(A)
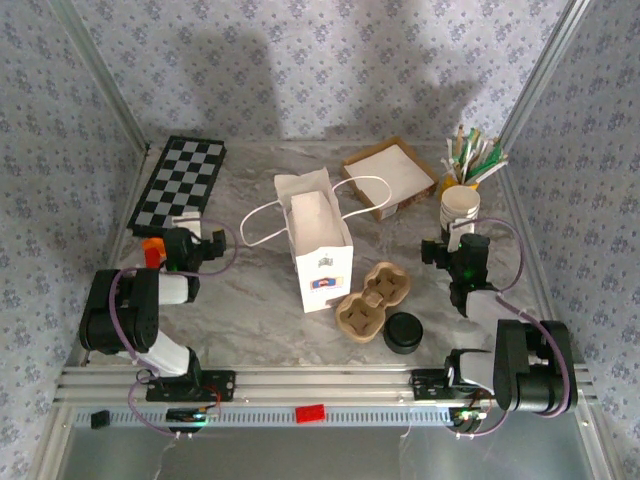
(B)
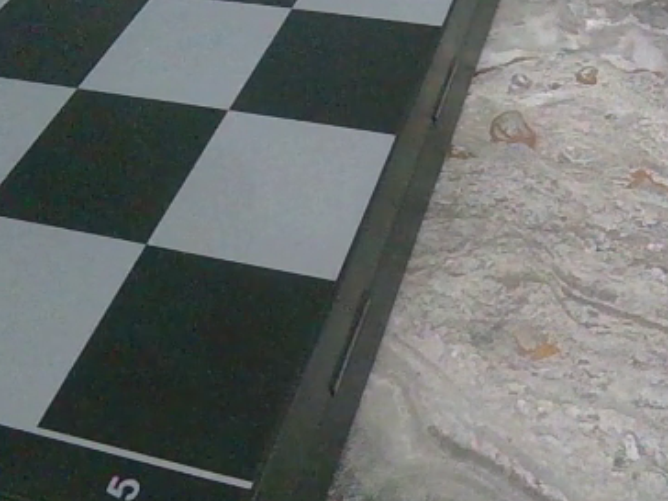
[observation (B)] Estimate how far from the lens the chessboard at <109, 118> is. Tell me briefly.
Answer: Roughly 174 millimetres.
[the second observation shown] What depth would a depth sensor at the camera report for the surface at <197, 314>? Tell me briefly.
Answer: That's 136 millimetres.
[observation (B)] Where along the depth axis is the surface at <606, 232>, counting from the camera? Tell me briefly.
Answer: Somewhere near 182 millimetres.
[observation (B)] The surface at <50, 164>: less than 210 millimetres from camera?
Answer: yes
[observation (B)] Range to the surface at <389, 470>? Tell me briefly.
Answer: It's 152 millimetres away.
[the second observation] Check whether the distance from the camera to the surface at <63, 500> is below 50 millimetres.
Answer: no
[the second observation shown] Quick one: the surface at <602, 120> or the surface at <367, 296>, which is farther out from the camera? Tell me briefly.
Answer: the surface at <602, 120>
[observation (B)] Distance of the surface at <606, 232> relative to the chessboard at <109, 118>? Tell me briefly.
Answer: Around 125 millimetres.
